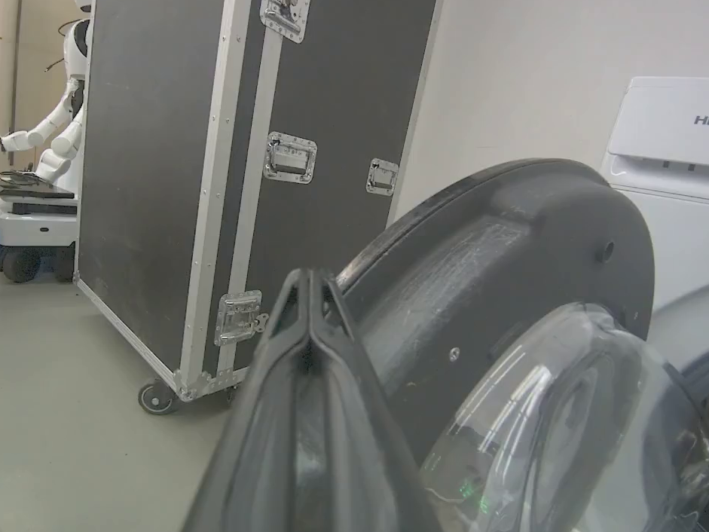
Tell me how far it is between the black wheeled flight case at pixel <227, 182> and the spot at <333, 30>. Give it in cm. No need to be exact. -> About 41 cm, straight-line.
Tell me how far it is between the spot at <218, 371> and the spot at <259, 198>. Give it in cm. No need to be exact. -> About 43 cm, straight-line.
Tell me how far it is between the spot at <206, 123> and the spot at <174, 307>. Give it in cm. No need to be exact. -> About 41 cm, straight-line.
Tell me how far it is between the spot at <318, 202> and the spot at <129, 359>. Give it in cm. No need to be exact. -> About 86 cm, straight-line.
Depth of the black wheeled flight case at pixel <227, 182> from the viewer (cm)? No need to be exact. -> Approximately 72 cm.
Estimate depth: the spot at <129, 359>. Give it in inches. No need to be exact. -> Depth: 46 in.
